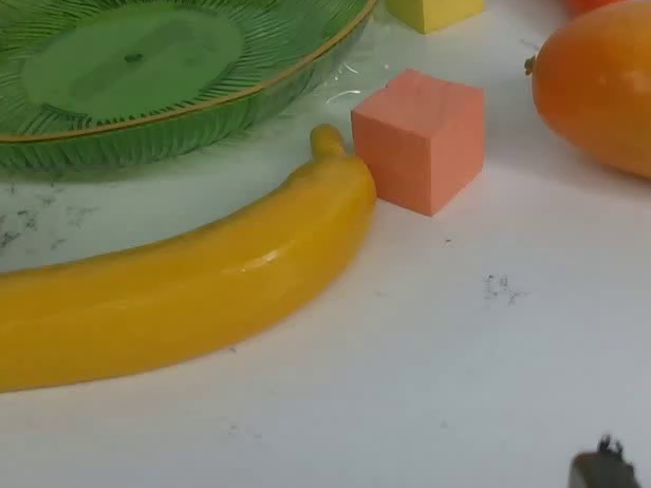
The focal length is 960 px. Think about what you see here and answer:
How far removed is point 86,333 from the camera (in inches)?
11.19

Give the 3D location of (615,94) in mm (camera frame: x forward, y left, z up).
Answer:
(317, -95, 49)

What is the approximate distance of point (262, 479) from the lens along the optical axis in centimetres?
26.4

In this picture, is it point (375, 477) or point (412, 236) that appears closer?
point (375, 477)

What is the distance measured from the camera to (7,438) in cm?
28.6

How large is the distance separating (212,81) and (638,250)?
20.5cm

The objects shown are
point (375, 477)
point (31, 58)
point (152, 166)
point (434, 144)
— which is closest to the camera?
point (375, 477)

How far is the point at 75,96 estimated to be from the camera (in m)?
0.43

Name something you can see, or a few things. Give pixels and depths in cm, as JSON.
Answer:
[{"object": "banana", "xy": [122, 299], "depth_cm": 28.5}]

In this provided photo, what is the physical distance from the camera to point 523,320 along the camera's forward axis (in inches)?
11.73

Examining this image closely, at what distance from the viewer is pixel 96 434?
28.4cm

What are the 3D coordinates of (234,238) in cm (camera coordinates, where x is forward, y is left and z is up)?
(29.5, 2.8, 0.2)

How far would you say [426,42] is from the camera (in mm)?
438

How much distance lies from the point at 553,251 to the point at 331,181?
3.06 inches

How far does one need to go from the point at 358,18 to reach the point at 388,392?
0.16m

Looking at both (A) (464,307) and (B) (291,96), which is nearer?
(A) (464,307)

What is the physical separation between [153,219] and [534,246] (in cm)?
14.1

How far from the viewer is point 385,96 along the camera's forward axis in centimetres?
34.3
